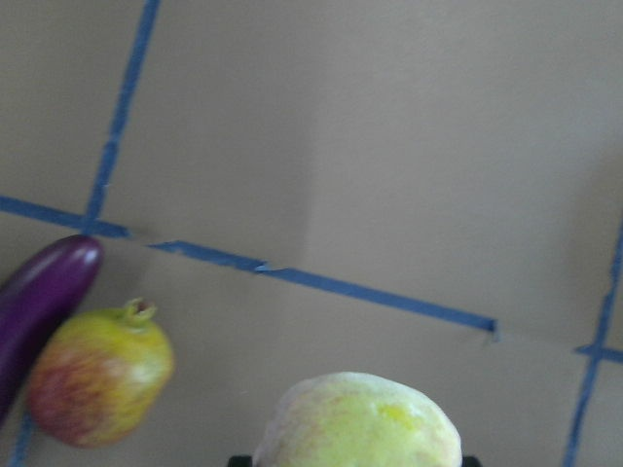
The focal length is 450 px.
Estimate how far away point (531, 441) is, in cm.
34.8
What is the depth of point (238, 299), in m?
0.320
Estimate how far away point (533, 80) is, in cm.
35.3
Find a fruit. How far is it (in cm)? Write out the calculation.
Pixel: (102, 369)
Edge pixels: (51, 337), (151, 403)
Size in the image = √((151 − 51)² + (403 − 337)²) = 120 px
Physical size ≈ 6.6 cm
Depth = focal length × physical size ÷ size in the image = 450 × 6.6 ÷ 120 = 24.8 cm
